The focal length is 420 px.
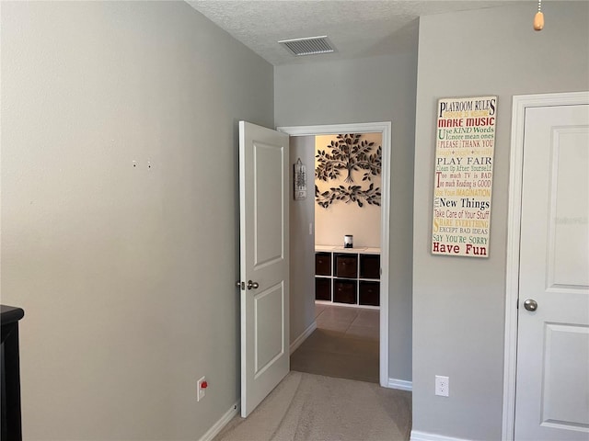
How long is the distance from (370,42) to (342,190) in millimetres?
3166

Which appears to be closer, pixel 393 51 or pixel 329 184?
pixel 393 51

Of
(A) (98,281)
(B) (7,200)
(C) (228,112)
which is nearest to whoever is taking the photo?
(B) (7,200)

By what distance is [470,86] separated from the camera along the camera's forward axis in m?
2.36

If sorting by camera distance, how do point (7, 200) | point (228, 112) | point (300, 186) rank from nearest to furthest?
1. point (7, 200)
2. point (228, 112)
3. point (300, 186)

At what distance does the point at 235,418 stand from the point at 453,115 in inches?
93.9

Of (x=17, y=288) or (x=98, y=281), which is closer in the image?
(x=17, y=288)

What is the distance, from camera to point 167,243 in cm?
215

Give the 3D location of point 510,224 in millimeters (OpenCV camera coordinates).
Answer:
(1200, 23, 2328)

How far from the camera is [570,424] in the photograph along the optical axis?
230 cm

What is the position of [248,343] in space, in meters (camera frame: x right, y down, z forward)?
(-0.31, 0.83, 2.83)

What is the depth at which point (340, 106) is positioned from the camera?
11.0 feet

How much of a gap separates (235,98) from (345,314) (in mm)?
3398

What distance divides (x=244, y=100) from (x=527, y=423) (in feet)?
8.75

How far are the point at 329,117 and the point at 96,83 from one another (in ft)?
6.65

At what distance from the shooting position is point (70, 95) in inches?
62.1

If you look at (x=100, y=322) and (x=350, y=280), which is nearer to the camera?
(x=100, y=322)

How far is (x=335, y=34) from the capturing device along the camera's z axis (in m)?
2.75

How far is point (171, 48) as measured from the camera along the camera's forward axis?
215 centimetres

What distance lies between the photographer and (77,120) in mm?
1611

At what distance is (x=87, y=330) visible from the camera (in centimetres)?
168

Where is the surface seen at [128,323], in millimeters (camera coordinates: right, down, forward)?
(-752, 469, 1896)

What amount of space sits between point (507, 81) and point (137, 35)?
1.92m
